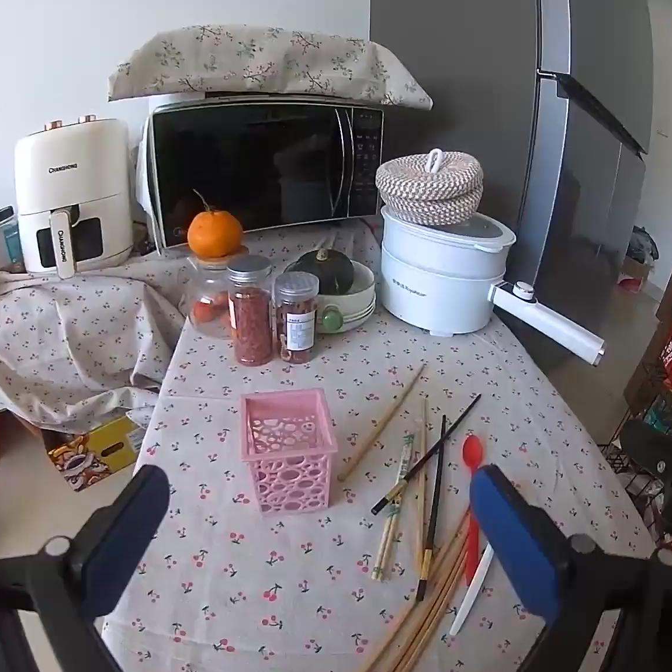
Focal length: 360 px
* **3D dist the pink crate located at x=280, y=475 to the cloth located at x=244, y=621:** 13.4 cm
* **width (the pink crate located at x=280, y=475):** 7.5 cm
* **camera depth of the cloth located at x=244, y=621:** 24.0 cm
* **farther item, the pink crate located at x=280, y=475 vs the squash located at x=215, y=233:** The squash
